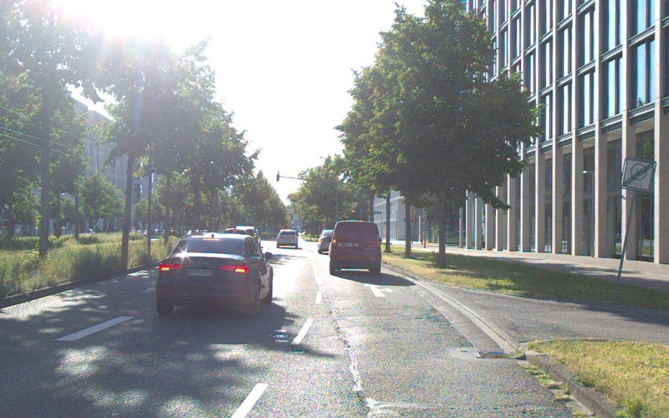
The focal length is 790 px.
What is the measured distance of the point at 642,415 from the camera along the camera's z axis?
6035mm

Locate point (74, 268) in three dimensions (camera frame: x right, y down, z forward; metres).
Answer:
(-6.56, 1.44, 20.57)

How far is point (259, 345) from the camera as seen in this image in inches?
426

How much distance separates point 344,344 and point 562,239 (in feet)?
138

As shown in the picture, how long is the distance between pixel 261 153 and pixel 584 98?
25413 mm

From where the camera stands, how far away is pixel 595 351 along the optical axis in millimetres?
9692

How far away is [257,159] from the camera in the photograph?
61420mm

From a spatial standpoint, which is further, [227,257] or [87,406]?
[227,257]

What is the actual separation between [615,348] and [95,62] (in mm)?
15171

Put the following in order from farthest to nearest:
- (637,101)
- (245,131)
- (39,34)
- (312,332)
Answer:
1. (245,131)
2. (637,101)
3. (39,34)
4. (312,332)

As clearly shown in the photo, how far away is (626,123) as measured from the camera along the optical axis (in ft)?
129

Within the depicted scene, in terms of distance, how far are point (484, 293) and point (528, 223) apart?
4550 centimetres

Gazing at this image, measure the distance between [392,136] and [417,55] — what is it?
179 inches

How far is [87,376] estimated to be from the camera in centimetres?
832

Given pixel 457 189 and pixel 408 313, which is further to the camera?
pixel 457 189

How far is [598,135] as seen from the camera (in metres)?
43.2

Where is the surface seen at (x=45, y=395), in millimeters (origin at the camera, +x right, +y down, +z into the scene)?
(-2622, 1619, 7406)

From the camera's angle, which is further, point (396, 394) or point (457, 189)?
point (457, 189)

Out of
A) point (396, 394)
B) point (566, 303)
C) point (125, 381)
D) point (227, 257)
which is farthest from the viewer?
point (566, 303)

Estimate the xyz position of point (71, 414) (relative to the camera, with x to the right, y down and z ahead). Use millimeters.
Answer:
(-2170, 1618, 6690)

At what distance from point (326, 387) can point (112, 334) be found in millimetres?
4859

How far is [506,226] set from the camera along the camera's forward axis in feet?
233

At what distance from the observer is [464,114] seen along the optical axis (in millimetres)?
29637
